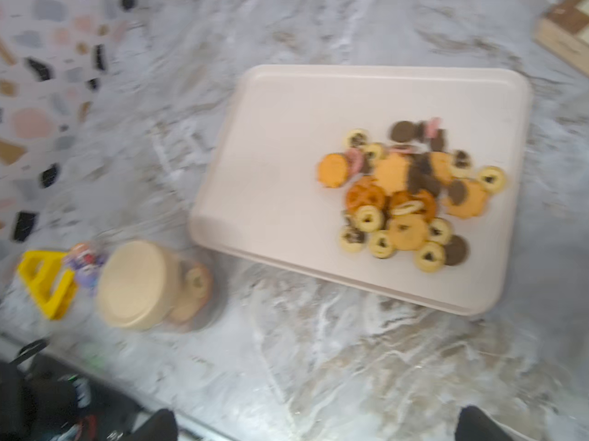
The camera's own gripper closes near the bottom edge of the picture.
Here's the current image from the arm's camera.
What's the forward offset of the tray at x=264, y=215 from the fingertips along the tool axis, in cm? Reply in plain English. Projected onto the approach axis, the distance from the fingertips to the tray at x=264, y=215 comes to 31.2 cm.
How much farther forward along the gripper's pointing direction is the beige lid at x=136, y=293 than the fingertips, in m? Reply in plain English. The approach-axis offset between the TCP and the beige lid at x=136, y=293 is 0.178 m.
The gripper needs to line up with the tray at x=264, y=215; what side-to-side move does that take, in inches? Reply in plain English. Centering the tool tip on the tray at x=264, y=215 calls for a sideways translation of 2.8 in left.
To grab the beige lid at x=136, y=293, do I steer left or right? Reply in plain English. To bring the tool in line with the beige lid at x=136, y=293, nudge it left.
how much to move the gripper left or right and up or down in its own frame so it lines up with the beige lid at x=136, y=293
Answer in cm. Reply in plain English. The sideways and vertical offset from the gripper's axis to the beige lid at x=136, y=293 is 17.3 cm left and 7.7 cm down.
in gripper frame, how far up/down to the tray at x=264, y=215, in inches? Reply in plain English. The up/down move of the end effector in its own frame that lines it up with the tray at x=264, y=215 is 2.1 in down.
